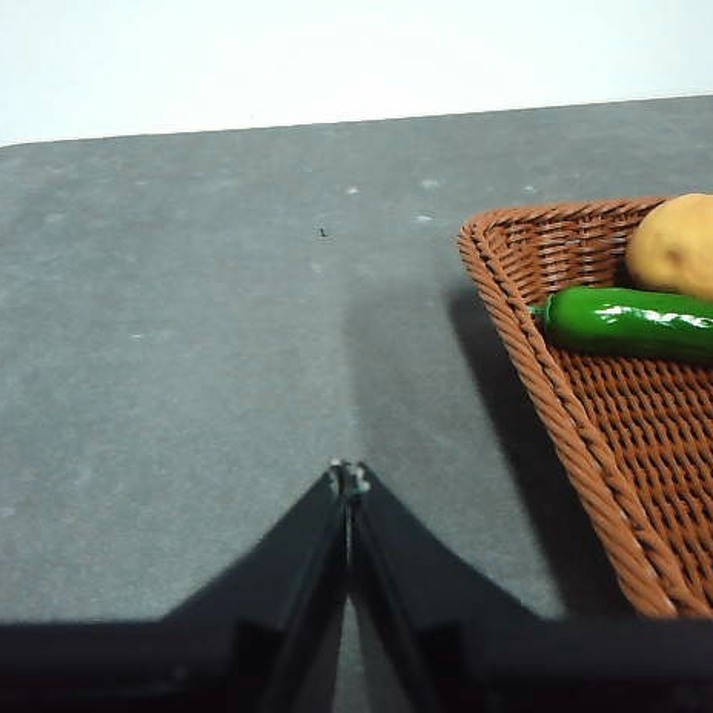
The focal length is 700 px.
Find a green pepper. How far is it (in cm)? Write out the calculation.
Location: (587, 320)
Edges: (678, 358), (691, 296)
Apparent size = sqrt((691 - 678)^2 + (358 - 296)^2) = 63 px
True size: about 2.9 cm
Distance from the camera = focal length * true size / apparent size = 700 * 2.9 / 63 = 32.2 cm
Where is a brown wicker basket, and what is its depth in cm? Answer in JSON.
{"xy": [696, 466], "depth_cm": 27.3}
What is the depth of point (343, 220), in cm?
52.4
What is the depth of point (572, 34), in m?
0.715
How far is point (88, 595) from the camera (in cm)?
25.2
